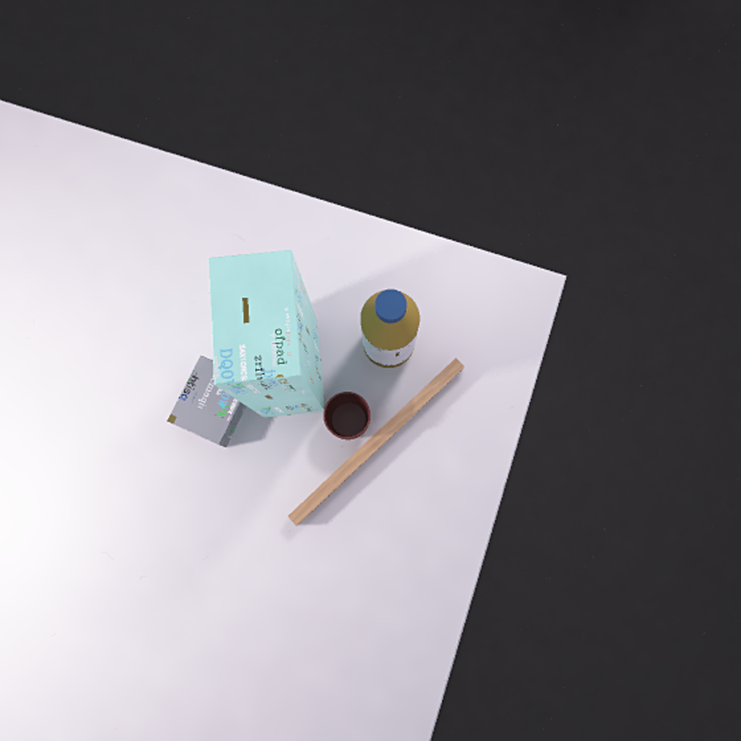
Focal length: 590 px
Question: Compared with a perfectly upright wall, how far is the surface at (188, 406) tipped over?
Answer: 90 deg

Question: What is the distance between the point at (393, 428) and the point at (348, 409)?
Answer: 58mm

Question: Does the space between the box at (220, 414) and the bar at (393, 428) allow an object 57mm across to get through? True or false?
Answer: true

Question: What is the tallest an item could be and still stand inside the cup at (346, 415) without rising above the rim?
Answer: 41mm

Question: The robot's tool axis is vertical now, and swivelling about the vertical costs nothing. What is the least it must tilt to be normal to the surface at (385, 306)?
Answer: 1 deg

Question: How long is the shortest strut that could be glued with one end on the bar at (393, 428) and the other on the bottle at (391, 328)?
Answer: 38mm

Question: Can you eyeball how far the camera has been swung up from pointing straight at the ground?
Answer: 12 deg

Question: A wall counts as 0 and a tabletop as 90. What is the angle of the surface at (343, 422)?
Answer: 90 deg

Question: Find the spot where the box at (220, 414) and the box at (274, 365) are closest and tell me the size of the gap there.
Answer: 5mm

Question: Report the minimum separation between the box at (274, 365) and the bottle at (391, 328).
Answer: 51mm

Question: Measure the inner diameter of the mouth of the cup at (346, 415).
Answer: 47mm

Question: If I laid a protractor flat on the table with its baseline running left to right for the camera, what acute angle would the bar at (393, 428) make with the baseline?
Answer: 43 deg

